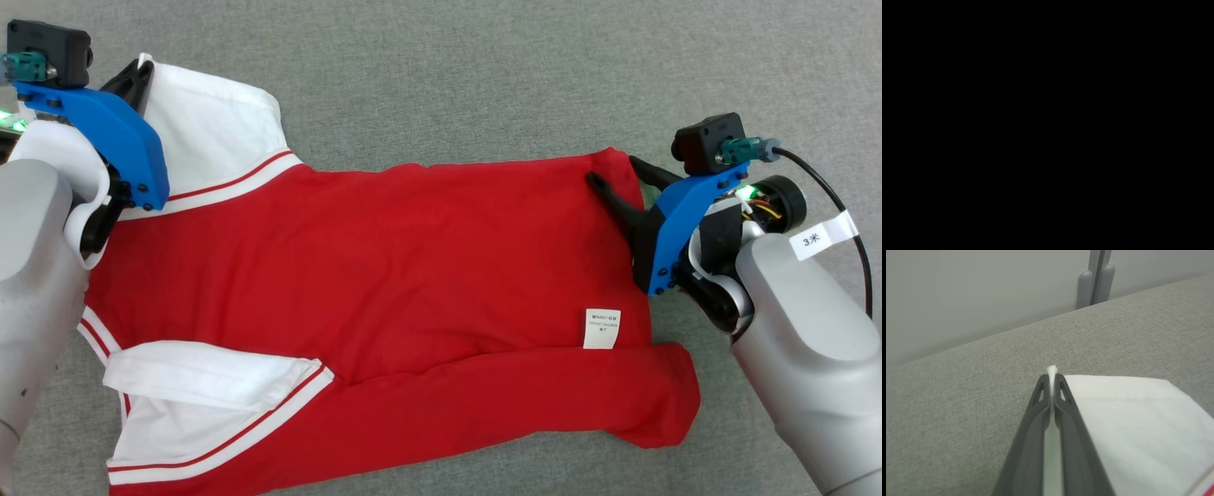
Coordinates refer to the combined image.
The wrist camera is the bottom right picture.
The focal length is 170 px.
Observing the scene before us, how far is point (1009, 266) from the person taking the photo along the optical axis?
13.33 inches

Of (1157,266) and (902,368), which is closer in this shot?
(902,368)

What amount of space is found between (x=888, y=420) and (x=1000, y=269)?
312 mm

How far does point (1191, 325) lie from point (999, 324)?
1.416ft

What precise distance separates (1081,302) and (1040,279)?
146 millimetres

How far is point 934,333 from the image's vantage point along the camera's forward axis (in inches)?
16.52

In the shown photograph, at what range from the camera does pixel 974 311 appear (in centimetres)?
40.3

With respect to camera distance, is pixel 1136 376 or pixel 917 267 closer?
pixel 1136 376

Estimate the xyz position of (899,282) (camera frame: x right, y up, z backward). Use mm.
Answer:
(-264, 159, -285)

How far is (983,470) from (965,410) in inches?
1.90

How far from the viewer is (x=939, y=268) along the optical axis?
285 mm

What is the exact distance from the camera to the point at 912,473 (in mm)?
113

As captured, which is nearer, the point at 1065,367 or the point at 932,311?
the point at 1065,367

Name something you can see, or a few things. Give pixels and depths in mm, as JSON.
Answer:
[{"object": "grey post", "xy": [1096, 280], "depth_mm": 425}]

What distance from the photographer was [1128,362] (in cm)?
14.2

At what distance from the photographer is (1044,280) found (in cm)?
39.2

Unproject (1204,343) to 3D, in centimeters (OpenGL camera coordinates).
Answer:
(14.1, 2.7, -14.3)

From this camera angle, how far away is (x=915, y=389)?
15.4 cm
